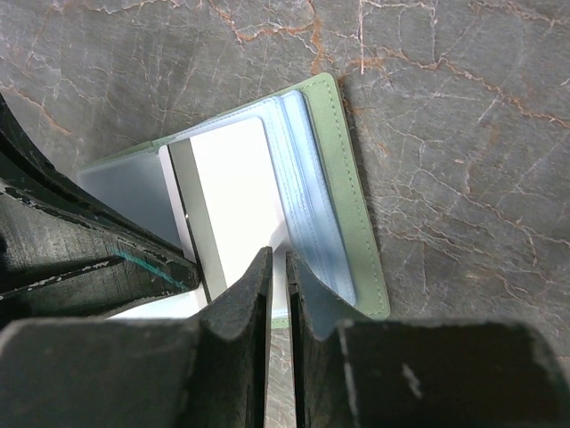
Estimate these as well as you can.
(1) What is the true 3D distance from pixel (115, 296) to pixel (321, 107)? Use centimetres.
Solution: A string stretched from pixel (115, 296) to pixel (321, 107) would measure 12.0 cm.
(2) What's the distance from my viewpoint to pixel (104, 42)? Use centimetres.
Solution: Measured from the camera, pixel (104, 42) is 19.7 cm away.
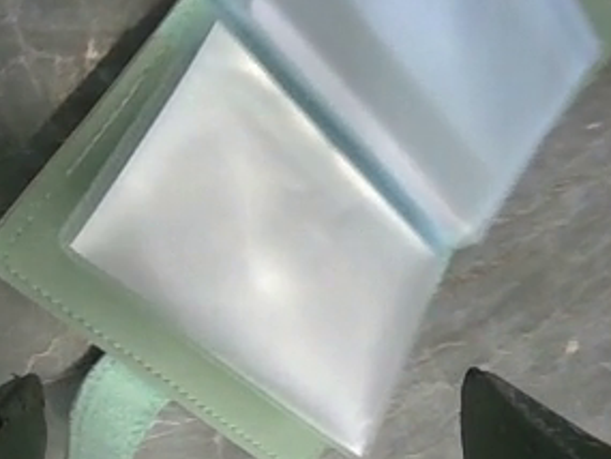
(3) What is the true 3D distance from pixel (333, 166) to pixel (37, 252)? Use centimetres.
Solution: A string stretched from pixel (333, 166) to pixel (37, 252) would measure 7.1 cm.
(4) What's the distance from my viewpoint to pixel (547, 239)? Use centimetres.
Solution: Measured from the camera, pixel (547, 239) is 26.0 cm away.
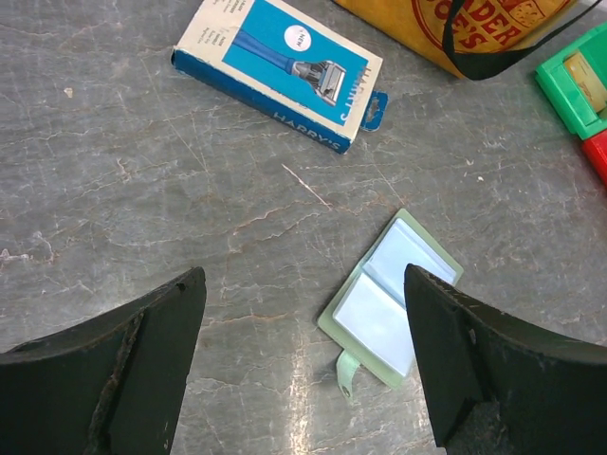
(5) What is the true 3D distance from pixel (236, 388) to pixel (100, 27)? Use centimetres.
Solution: A string stretched from pixel (236, 388) to pixel (100, 27) would measure 35.5 cm.
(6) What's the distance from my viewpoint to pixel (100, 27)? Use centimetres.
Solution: Measured from the camera, pixel (100, 27) is 34.7 cm away.
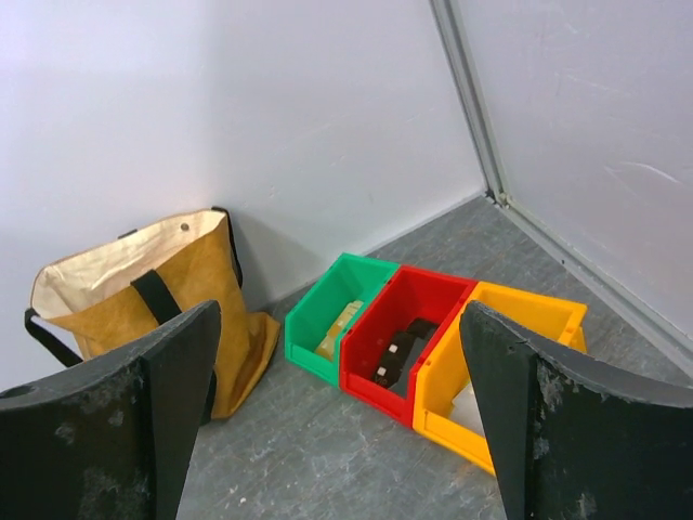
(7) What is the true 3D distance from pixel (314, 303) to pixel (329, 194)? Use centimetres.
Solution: A string stretched from pixel (314, 303) to pixel (329, 194) would measure 21.4 cm.
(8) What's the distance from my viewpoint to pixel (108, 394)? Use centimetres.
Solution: Measured from the camera, pixel (108, 394) is 7.9 cm away.
